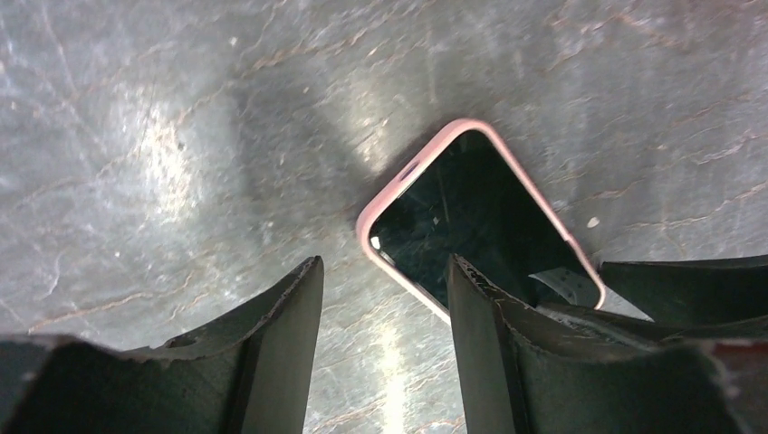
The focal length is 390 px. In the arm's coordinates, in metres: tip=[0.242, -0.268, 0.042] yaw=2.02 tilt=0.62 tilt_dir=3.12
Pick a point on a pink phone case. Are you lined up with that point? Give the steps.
Pink phone case: pixel (459, 126)
Spot straight below the gripper: (366, 239)
Error right in the image ~ 0.042 m
Error up in the image ~ 0.048 m
Image right, in the arm's axes = (cos(yaw), sin(yaw)) = (cos(2.02), sin(2.02)) = (-0.434, 0.901)
Image up, in the arm's axes = (-sin(yaw), cos(yaw)) = (-0.901, -0.434)
Move = error right * image right + error up * image up = 0.042 * (-0.434, 0.901) + 0.048 * (-0.901, -0.434) = (-0.061, 0.017) m
Target = tip + move = (0.242, -0.268) + (-0.061, 0.017) = (0.181, -0.251) m
Length of the move = sqrt((-0.061)**2 + 0.017**2) = 0.063 m
Lined up (within 0.02 m)? 0.063 >= 0.02, so no
